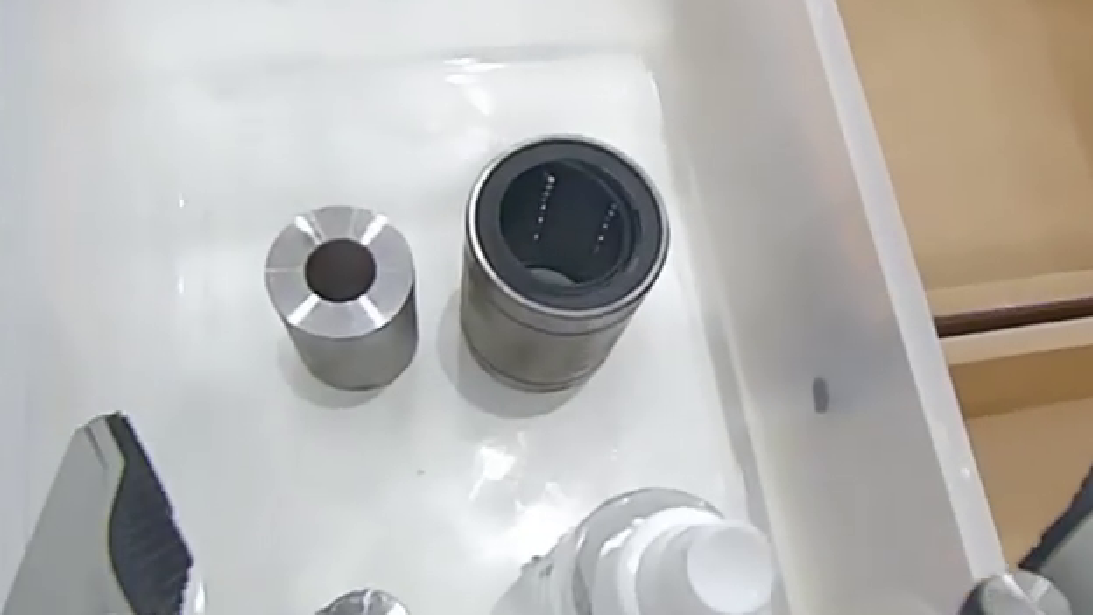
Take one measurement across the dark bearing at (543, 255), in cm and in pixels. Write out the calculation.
True size ~ 5.0 cm
Endpoints: (467, 205), (633, 315)
Apparent size = sqrt((633 - 467)**2 + (315 - 205)**2) = 199 px
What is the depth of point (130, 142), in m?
0.27
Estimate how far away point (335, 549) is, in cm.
24.8
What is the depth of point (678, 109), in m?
0.30
